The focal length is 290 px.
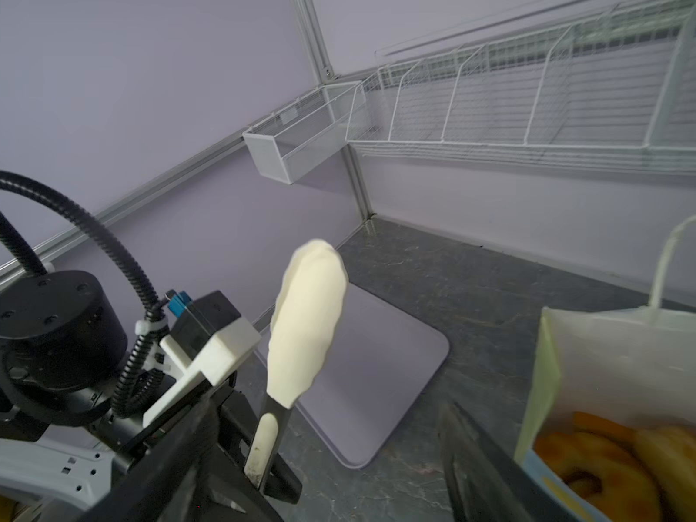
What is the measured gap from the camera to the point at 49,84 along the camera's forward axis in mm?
437

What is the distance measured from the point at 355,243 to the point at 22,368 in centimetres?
74.3

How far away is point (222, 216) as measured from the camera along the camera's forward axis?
2.226ft

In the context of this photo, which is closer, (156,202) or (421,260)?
(156,202)

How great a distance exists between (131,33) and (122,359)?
57.8 centimetres

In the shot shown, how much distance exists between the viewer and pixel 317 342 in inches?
6.30

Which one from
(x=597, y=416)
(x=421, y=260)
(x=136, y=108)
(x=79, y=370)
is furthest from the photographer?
(x=421, y=260)

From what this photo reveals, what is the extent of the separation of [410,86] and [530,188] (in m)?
0.31

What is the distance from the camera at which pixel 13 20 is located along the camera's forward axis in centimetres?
39.5

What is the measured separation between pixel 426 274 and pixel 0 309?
0.67m

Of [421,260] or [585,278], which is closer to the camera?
[585,278]

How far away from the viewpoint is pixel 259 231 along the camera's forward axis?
2.483 ft

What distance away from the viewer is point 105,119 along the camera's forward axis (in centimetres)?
49.5

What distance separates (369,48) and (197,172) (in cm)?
45.2

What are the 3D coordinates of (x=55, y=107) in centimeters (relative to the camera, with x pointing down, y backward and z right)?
(-24.2, -44.9, -49.4)

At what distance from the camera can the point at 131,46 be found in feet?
1.62

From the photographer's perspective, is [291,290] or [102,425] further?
[102,425]

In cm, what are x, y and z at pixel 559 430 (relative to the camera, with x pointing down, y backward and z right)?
(17.4, -34.7, 23.0)

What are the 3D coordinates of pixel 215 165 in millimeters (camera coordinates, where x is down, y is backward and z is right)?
(-203, -639, -304)

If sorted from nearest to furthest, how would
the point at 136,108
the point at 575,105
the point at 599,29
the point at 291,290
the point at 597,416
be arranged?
the point at 291,290 < the point at 597,416 < the point at 599,29 < the point at 575,105 < the point at 136,108

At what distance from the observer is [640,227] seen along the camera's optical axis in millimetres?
508

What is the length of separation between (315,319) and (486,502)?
0.329 ft

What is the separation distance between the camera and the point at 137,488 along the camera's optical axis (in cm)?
6.0
